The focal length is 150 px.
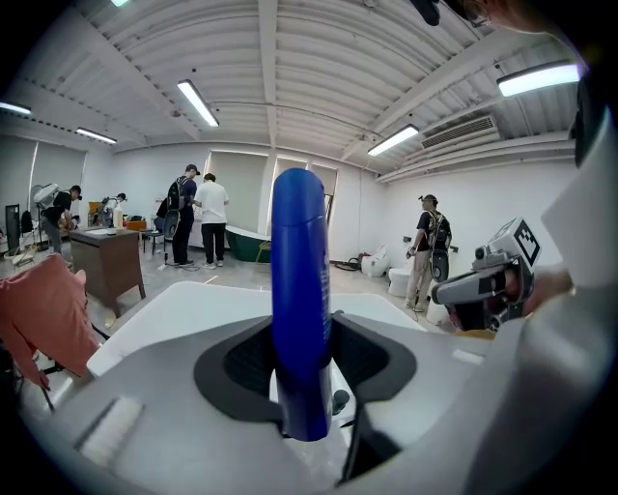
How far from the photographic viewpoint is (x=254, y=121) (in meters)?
2.348

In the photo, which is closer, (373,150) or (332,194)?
(373,150)

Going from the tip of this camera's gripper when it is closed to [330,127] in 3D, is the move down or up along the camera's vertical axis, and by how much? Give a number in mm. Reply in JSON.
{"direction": "up", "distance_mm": 2407}

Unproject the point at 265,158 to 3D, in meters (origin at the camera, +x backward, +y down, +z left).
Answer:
(-3.354, -2.279, 1.098)

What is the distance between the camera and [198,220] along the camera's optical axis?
9.043 ft

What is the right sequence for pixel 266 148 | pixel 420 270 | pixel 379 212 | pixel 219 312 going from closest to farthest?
pixel 219 312
pixel 420 270
pixel 266 148
pixel 379 212

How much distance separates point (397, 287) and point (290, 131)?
3939 mm

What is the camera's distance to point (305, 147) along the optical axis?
10.379ft

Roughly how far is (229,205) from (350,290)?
3.468m

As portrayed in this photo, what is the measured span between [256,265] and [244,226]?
1280 millimetres

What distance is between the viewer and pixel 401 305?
2.122 metres

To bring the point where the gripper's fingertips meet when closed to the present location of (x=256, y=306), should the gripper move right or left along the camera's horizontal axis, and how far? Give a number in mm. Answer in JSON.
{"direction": "left", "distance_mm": 337}

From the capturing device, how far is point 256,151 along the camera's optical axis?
10.656 ft

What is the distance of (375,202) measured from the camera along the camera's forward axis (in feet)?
13.221

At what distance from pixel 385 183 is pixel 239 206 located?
4283mm

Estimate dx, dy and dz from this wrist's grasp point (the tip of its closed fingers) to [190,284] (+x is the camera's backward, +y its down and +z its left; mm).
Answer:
(-672, 197, 766)

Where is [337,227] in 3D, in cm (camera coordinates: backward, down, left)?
(-399.7, -51.9, -83.3)

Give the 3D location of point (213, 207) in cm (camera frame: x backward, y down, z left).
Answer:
(-210.1, -63.5, 152.9)

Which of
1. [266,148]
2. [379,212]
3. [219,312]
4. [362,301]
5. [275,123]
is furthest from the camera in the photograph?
[379,212]

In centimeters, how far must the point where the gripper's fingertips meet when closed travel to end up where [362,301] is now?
107.5

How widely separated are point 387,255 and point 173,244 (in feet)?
15.150

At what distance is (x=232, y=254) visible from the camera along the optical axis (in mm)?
3301

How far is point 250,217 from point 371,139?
131.48 inches

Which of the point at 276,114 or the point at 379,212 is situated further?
the point at 379,212

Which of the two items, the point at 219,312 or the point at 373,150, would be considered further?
the point at 373,150

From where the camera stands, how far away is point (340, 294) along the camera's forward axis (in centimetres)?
105.7

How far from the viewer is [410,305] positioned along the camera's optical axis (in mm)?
2010
